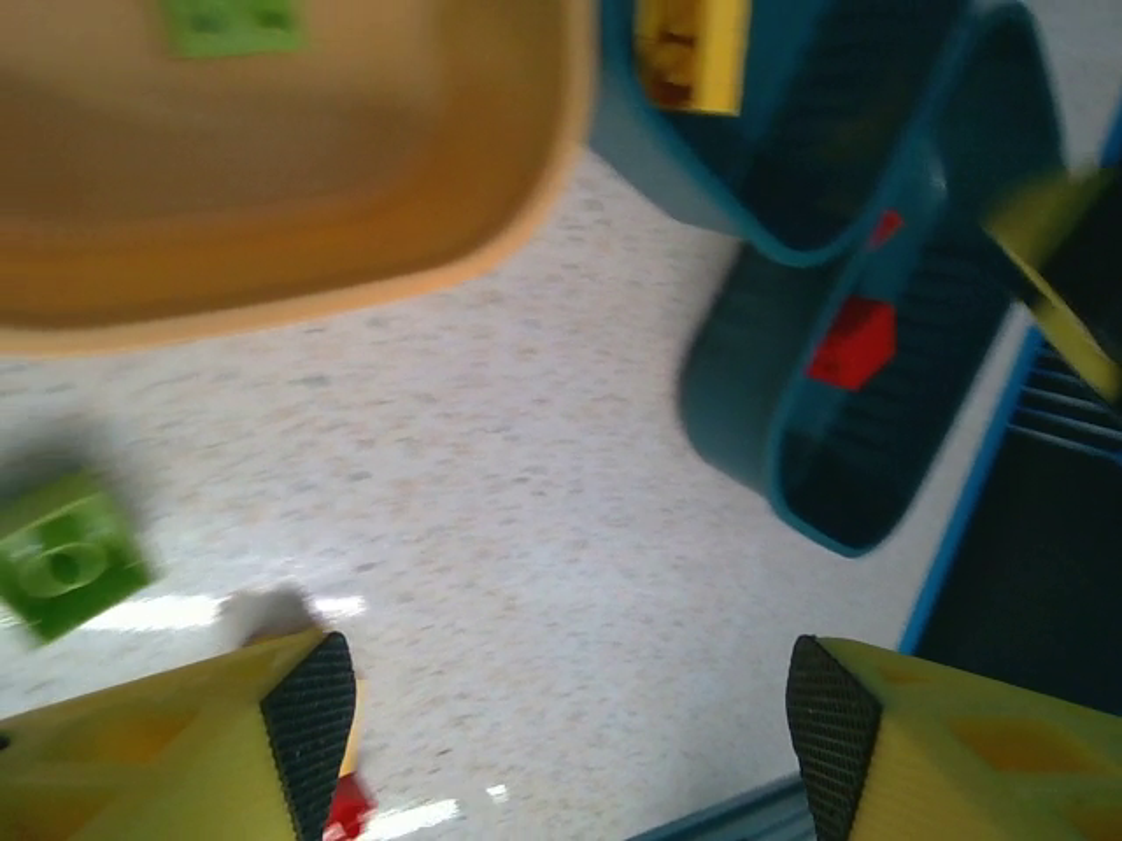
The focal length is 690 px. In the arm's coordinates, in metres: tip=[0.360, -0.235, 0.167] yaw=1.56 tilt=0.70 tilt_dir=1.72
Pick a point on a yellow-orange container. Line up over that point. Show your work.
Yellow-orange container: at (263, 228)
Spot straight below the gripper: (246, 390)
Gap right in the image ~ 0.010 m
Gap up in the image ~ 0.047 m
Image right, in the arm's axes = (cos(yaw), sin(yaw)) = (cos(1.56), sin(1.56)) = (0.011, 1.000)
Image up, in the arm's axes = (-sin(yaw), cos(yaw)) = (-1.000, 0.011)
Move = gap right * image right + gap up * image up = 0.010 * (0.011, 1.000) + 0.047 * (-1.000, 0.011) = (-0.047, 0.011) m
Target = tip + move = (0.360, -0.235) + (-0.047, 0.011) = (0.313, -0.224) m
Distance to move = sqrt((-0.047)**2 + 0.011**2) = 0.048 m
Lined up before the move (within 0.02 m)? 0.048 >= 0.02, so no
